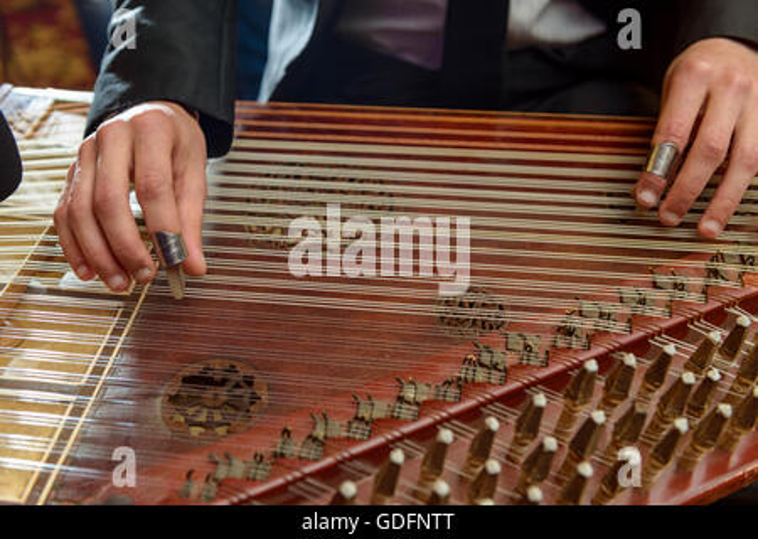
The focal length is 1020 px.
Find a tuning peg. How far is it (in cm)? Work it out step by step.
Location: (576, 396)
Edge pixels: (558, 437), (593, 359)
Apparent span = sqrt((593 - 558)^2 + (437 - 359)^2) = 85 px
Physical span: about 5.5 cm
Distance from the camera = focal length * physical span / apparent span = 1020 * 5.5 / 85 = 66.0 cm
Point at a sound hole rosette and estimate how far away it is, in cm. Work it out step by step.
Location: (213, 400)
Edge pixels: (160, 413), (266, 386)
Apparent span = sqrt((266 - 160)^2 + (413 - 386)^2) = 109 px
Physical span: about 7.3 cm
Distance from the camera = focal length * physical span / apparent span = 1020 * 7.3 / 109 = 68.3 cm
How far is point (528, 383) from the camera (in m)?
0.690
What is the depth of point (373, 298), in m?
0.750
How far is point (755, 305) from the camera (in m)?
0.746
